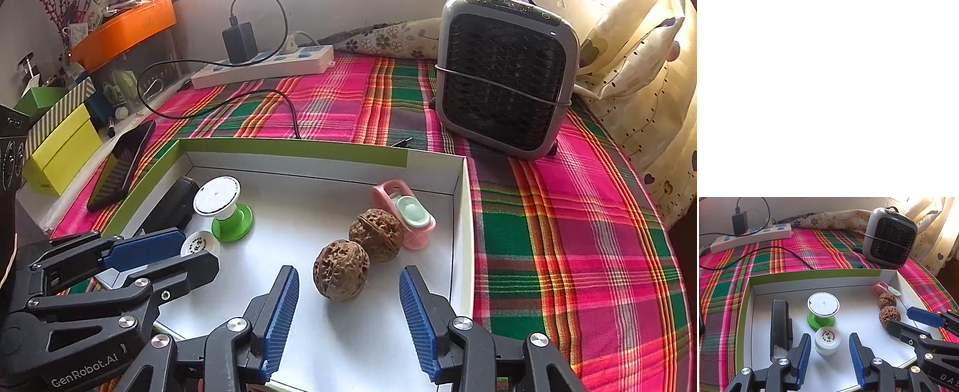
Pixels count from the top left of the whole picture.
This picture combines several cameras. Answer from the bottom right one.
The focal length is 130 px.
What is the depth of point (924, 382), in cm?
4.9
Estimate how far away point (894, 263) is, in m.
0.268
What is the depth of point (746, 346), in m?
0.107
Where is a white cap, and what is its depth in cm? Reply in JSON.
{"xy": [827, 342], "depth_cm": 12.3}
